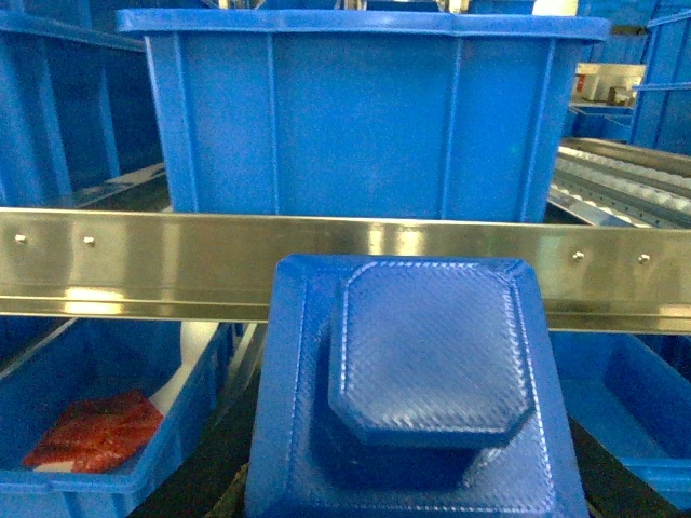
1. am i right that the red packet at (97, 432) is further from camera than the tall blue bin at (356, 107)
Yes.
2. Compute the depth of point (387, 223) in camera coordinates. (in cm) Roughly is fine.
Point (387, 223) sits about 33 cm away.
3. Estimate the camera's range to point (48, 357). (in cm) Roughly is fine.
Maybe 86 cm.
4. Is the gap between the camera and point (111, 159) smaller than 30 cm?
No.
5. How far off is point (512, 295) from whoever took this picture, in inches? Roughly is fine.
Its depth is about 3 in.
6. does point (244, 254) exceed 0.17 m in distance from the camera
Yes.
